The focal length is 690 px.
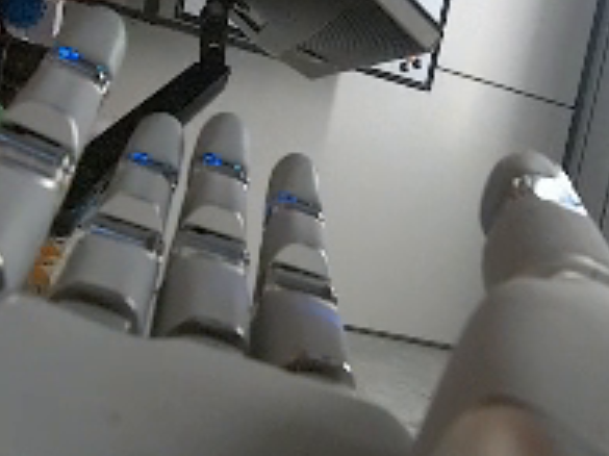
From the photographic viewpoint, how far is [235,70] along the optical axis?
85.84 inches

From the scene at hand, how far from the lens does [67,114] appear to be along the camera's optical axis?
0.396 ft

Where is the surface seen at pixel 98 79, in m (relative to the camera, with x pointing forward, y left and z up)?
(0.134, 0.039, 0.027)

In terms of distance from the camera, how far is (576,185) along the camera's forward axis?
91.27 inches

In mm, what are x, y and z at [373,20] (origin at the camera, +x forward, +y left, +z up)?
(652, -68, 186)

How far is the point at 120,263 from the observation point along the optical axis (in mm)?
126

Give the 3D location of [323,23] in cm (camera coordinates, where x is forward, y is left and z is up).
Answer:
(74.9, -2.3, 21.0)

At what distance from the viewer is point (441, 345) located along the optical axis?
7.993 ft

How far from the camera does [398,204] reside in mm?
2329

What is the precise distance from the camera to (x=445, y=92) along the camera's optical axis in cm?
230.1

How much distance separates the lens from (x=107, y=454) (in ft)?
0.21

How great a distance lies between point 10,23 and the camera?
38.00 inches
